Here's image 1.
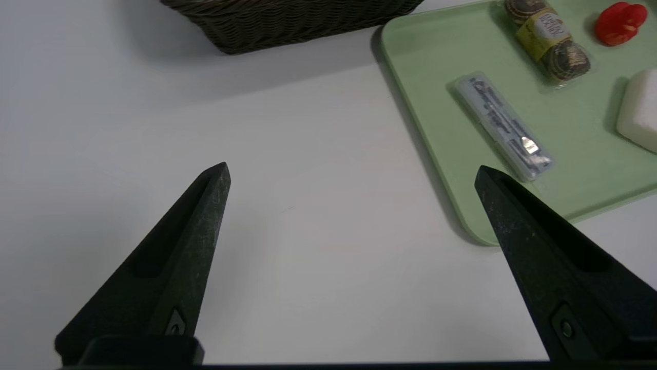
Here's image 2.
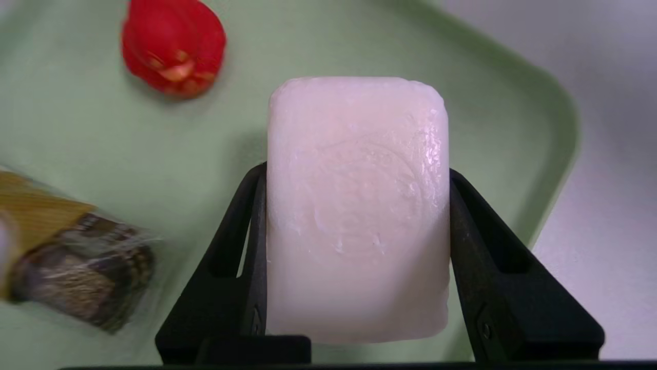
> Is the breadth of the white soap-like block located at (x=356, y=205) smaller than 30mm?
nope
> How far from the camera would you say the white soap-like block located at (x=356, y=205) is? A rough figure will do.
110mm
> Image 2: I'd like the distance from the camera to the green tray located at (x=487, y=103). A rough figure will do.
170mm
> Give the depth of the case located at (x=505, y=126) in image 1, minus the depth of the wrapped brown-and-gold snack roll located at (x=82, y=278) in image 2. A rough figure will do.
212mm
